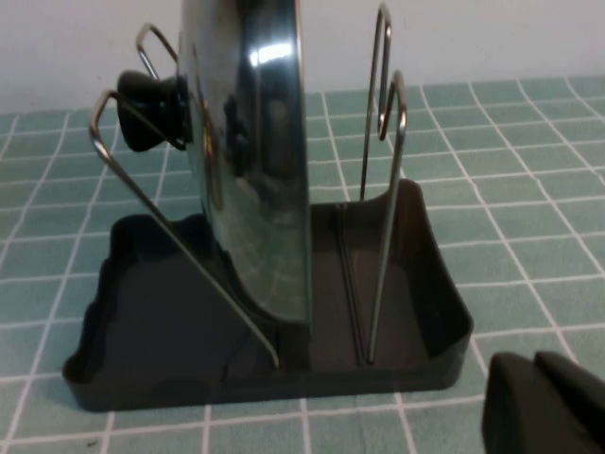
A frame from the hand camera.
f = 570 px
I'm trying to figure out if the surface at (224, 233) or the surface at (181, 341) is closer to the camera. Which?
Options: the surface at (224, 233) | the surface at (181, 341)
the surface at (224, 233)
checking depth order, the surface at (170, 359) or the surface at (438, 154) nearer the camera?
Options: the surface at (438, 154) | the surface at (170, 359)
the surface at (170, 359)
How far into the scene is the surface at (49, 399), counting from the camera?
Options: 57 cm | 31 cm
31 cm
